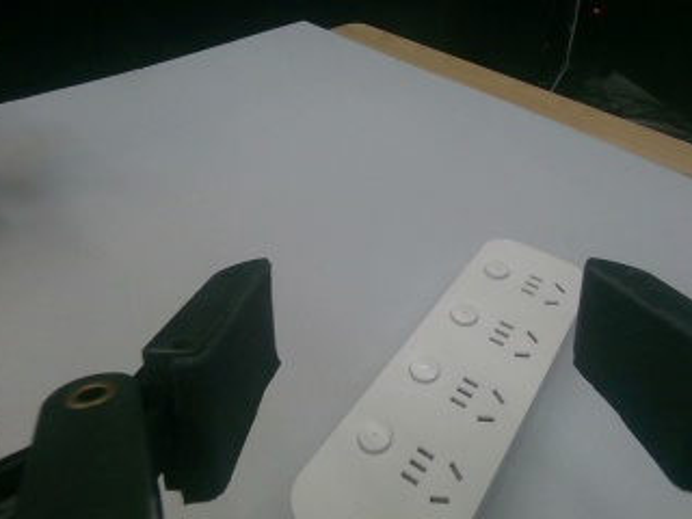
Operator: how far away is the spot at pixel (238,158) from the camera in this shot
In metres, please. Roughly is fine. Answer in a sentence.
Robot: The estimated depth of the spot at pixel (238,158) from the camera is 0.44 m.
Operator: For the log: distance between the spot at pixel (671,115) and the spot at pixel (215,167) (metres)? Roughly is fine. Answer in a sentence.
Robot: The distance of the spot at pixel (671,115) from the spot at pixel (215,167) is about 2.25 m.
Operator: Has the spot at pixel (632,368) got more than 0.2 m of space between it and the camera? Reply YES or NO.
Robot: NO
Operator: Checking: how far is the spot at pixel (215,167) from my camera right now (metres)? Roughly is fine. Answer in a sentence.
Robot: In this image, the depth of the spot at pixel (215,167) is roughly 0.43 m.
